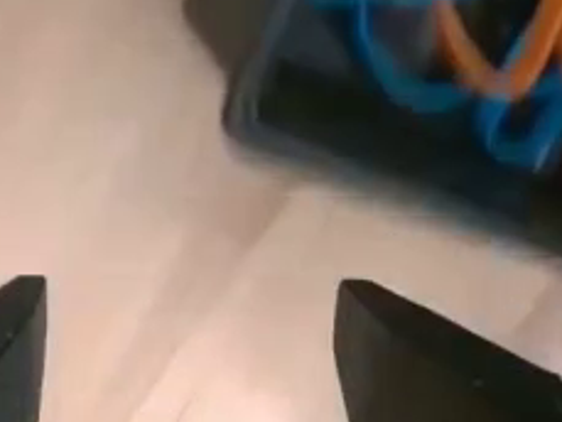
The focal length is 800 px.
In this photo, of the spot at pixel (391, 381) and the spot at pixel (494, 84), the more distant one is the spot at pixel (494, 84).
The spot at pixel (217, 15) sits 170 millimeters from the camera.
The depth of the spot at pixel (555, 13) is 202 millimeters.
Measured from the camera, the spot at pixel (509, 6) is 209 millimeters away.
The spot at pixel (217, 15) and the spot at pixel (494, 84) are 77 millimeters apart.
